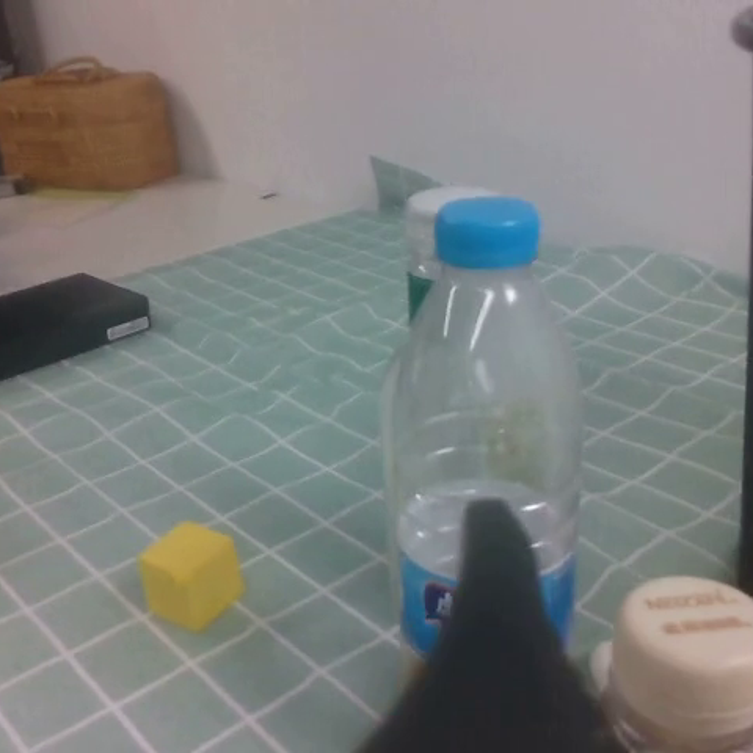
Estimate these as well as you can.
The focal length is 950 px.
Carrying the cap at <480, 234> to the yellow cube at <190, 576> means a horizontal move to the left in the frame.
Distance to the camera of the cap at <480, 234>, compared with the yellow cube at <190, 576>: closer.
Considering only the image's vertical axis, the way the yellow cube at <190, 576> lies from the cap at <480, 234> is down.
